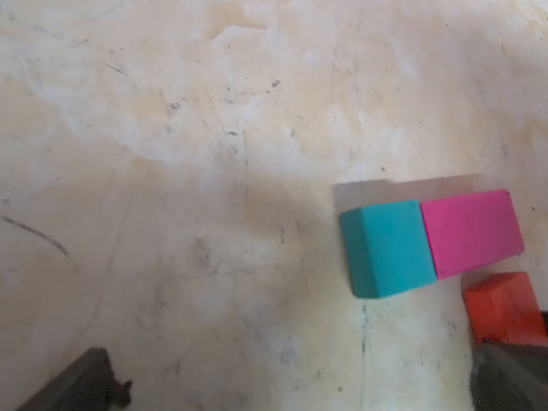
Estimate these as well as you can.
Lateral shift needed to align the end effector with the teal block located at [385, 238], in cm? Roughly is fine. Best guess: 3 centimeters right.
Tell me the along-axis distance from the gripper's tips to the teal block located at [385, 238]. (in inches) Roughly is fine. I'd say 2 inches.
